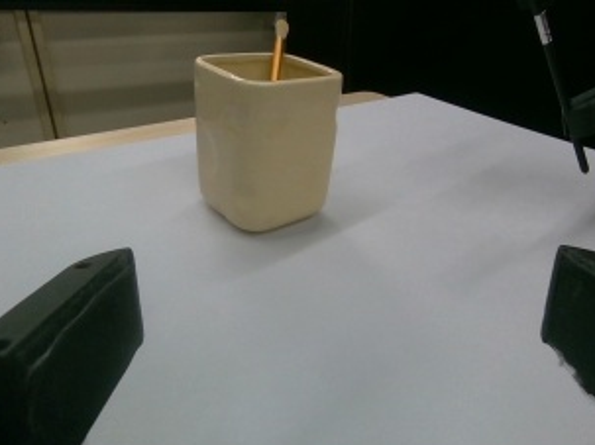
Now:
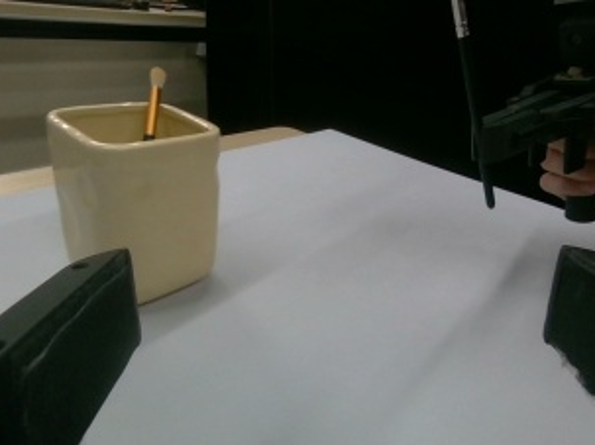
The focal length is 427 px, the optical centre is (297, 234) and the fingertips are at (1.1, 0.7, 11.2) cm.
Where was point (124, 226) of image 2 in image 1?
[259, 158]
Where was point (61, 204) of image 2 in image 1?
[200, 142]
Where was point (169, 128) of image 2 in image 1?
[290, 76]
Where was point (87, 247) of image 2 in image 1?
[221, 181]
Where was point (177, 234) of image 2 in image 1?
[300, 169]
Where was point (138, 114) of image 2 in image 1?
[263, 63]
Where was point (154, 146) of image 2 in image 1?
[290, 84]
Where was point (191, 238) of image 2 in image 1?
[310, 174]
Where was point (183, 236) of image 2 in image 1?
[304, 172]
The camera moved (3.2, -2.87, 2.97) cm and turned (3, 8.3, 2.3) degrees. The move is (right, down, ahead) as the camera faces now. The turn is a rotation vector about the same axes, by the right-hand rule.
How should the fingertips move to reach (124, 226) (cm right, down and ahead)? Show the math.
Same point in image 1: (259, 158)
Lens distortion: small
Without the rotation = (259, 158) rotated by (-3, -8.3, -2.3) degrees = (193, 182)
Parallax in x = 193 - 124 = 69 px
Pixels from centre = 193 - 297 = -104 px
Depth = (focal length * move right - pixels from centre * move ahead) / parallax = (427 * 3.2 - (-104) * 2.97) / 69 = (1366.4 - (-308.88)) / 69 = 1675.28 / 69 = 24.3 cm
Right of the camera = (x - centre x) * depth / focal length = (124 - 297) * 24.3 / 427 = -9.8 cm
Down from the camera = (y - centre y) * depth / focal length = (226 - 234) * 24.3 / 427 = -0.5 cm
Offset = (right, down, depth) - fingertips = (-9.8, -0.5, 24.3) - (1.1, 0.7, 11.2) = (-10.9, -1.2, 13.1) cm
Would closing now pinch that exact spot? no
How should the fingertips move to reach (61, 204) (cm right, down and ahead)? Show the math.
Same point in image 1: (200, 142)
Lens distortion: small
Without the rotation = (200, 142) rotated by (-3, -8.3, -2.3) degrees = (130, 167)
Parallax in x = 130 - 61 = 69 px
Pixels from centre = 130 - 297 = -167 px
Depth = (focal length * move right - pixels from centre * move ahead) / parallax = (427 * 3.2 - (-167) * 2.97) / 69 = (1366.4 - (-495.99)) / 69 = 1862.39 / 69 = 27.0 cm
Right of the camera = (x - centre x) * depth / focal length = (61 - 297) * 27.0 / 427 = -14.9 cm
Down from the camera = (y - centre y) * depth / focal length = (204 - 234) * 27.0 / 427 = -1.9 cm
Offset = (right, down, depth) - fingertips = (-14.9, -1.9, 27.0) - (1.1, 0.7, 11.2) = (-16.0, -2.6, 15.8) cm
Would closing now pinch that exact spot? no
